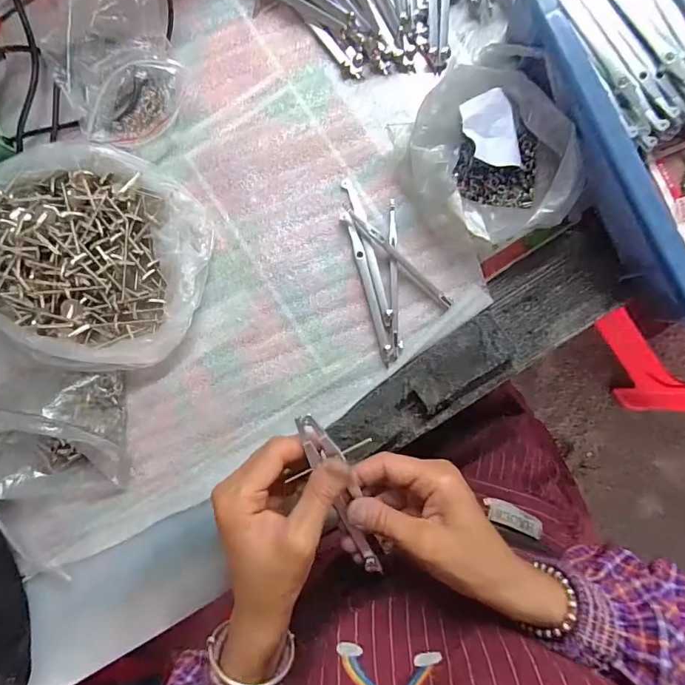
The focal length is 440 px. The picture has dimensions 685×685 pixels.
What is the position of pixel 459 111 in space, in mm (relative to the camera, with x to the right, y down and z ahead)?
(85, -170, 320)

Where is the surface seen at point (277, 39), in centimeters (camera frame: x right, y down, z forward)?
(-5.4, -25.1, 35.1)

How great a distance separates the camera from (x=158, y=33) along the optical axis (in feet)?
1.101

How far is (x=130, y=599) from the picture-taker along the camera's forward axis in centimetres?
37.1

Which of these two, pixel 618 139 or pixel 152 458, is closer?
pixel 618 139

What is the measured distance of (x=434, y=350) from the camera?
1.128 feet

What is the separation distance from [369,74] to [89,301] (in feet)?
0.959

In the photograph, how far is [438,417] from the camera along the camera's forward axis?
35.9 cm

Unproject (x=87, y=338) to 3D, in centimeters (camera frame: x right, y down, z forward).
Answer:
(-20.6, -0.4, 34.7)

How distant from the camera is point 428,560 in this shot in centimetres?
26.8

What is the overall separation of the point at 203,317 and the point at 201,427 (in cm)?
9.0

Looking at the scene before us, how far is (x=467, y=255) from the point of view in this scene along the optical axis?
35.7cm

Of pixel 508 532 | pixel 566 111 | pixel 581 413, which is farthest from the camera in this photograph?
pixel 581 413

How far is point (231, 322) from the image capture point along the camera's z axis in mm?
359

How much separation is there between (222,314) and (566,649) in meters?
0.321

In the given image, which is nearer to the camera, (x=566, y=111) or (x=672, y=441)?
(x=566, y=111)

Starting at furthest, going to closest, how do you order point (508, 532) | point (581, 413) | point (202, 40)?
1. point (581, 413)
2. point (508, 532)
3. point (202, 40)

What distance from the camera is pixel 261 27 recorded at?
0.351 m

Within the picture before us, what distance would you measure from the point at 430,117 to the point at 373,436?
24.2 centimetres

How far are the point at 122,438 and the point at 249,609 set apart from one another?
0.570 ft

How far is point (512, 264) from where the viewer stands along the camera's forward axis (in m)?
0.357

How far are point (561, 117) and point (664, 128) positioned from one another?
0.075 metres

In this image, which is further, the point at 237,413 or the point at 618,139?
the point at 237,413
